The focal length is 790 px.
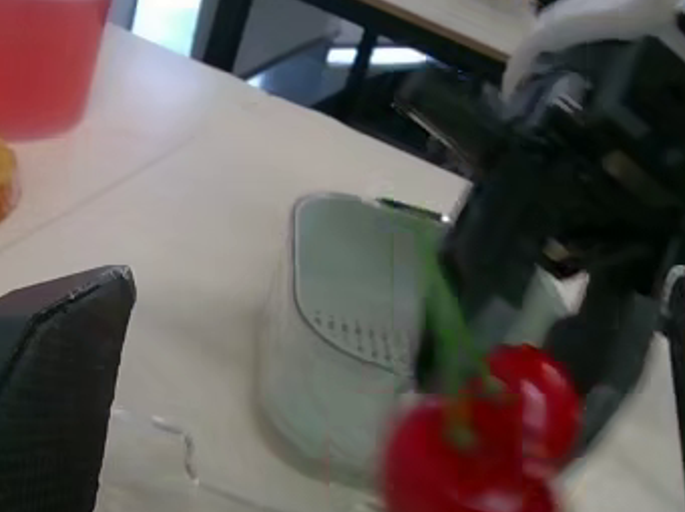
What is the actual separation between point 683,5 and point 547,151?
41mm

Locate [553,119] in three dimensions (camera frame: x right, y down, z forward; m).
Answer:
(0.048, -0.031, 0.180)

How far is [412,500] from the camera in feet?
0.436

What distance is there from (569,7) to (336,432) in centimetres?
20.7

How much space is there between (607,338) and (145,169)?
1.412 ft

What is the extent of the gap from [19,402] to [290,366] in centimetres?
27.3

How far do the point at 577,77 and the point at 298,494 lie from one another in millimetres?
232

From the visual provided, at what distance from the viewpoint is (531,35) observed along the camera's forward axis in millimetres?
214

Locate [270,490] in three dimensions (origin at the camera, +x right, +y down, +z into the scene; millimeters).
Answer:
(-31, 101, 343)

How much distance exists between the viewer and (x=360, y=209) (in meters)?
0.443

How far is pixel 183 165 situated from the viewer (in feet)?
1.897

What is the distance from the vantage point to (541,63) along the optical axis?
20.9cm

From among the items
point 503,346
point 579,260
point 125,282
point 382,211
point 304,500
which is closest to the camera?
point 125,282

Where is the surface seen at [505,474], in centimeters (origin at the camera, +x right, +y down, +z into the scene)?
(2.7, 3.6, 13.1)

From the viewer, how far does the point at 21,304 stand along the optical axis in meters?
0.077

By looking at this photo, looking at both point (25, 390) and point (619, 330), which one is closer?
point (25, 390)

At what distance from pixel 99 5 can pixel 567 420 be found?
0.484 meters

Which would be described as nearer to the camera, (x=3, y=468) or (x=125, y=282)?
(x=3, y=468)

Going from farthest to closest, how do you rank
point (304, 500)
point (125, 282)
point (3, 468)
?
point (304, 500)
point (125, 282)
point (3, 468)

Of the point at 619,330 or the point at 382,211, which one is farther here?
the point at 382,211

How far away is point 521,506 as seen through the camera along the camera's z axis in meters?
0.129

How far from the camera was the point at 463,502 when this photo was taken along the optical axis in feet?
0.423

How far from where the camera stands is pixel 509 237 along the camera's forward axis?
0.543 ft
